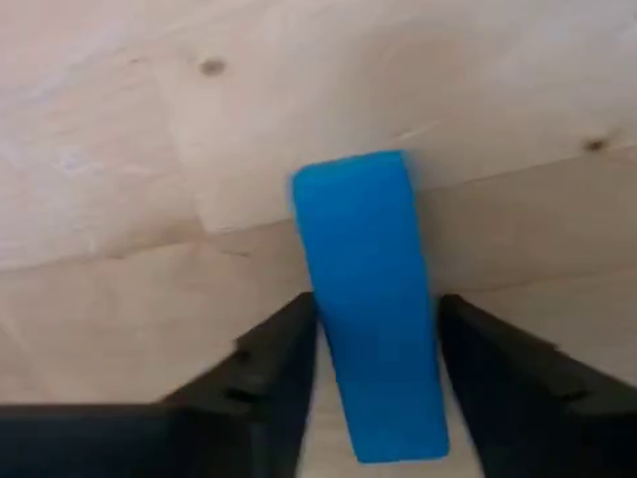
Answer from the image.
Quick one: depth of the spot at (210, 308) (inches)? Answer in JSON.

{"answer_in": 4.3}

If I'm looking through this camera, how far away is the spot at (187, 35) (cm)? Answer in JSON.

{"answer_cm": 8.7}

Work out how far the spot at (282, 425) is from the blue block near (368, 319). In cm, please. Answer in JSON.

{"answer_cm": 2.9}

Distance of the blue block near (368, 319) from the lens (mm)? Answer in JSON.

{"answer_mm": 89}

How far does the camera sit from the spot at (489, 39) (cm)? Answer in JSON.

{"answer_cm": 7.6}

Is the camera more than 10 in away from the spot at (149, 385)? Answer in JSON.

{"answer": false}

